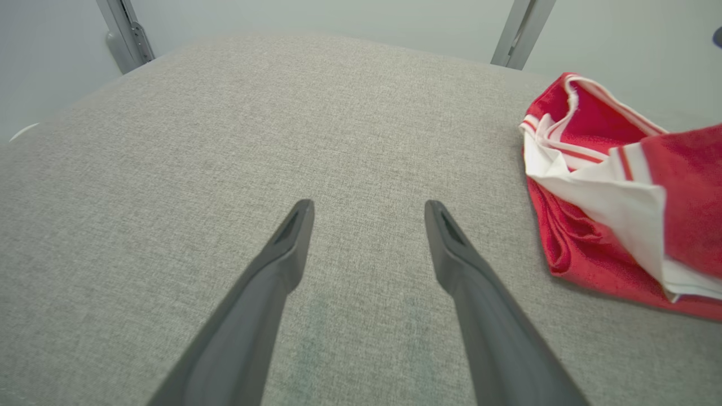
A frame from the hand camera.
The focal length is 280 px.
[request] Depth estimate for the surface at (295, 246), please. [cm] Digits only.
[reply] 8.1
[request] Of the surface at (516, 162) and the surface at (656, 22), which lies nearer to the camera?
[reply] surface at (516, 162)
[request] Tell me the distance from the camera to the surface at (302, 383). [cm] Digits only.
[reply] 12.3
[request] distance camera the surface at (263, 202)
[cm] Digits only.
[reply] 17.7
